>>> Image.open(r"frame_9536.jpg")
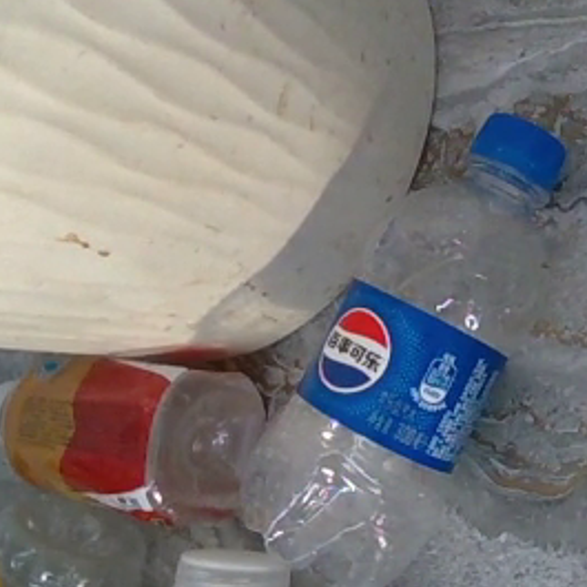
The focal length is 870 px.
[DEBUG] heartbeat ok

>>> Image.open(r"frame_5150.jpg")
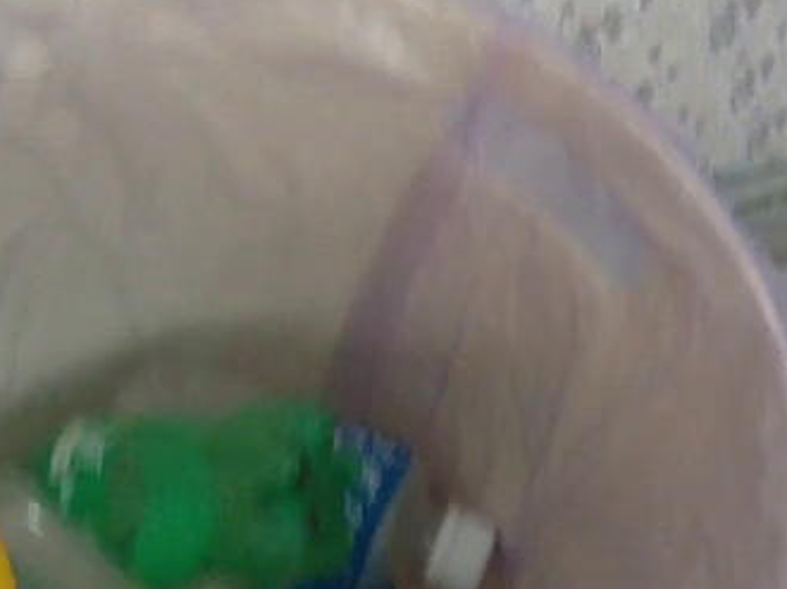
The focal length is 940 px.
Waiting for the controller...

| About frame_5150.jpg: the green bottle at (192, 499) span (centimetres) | 11.1 |
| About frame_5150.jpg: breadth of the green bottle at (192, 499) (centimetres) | 5.7 |
